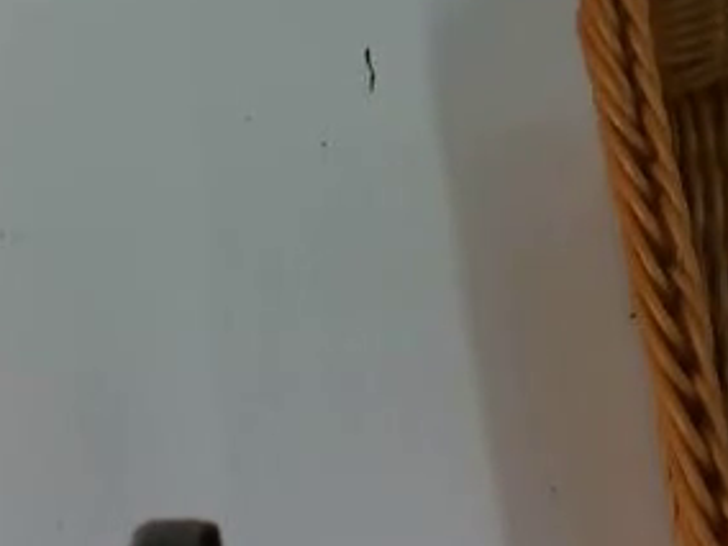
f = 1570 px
Give the depth of the point at column 703, row 19 relative to the camera. [inches] Just the number.
=> 15.9
Report the point-to-point distance between the point at column 416, row 55 and the point at column 703, row 19. [inches] Just the number.
=> 3.1
So how far away from us is the point at column 116, row 44 in this picture in inches? Just the number.
=> 16.5
What's the length of the vector from the point at column 162, row 137 to the point at column 216, row 480 in inches? Just the number.
=> 3.7
At what distance from the camera does the point at column 216, row 480 appear in inches? Just the number.
=> 14.9
What's the straight distance from the point at column 116, row 44 over to the point at column 649, row 539 in inches? Just the number.
=> 7.4
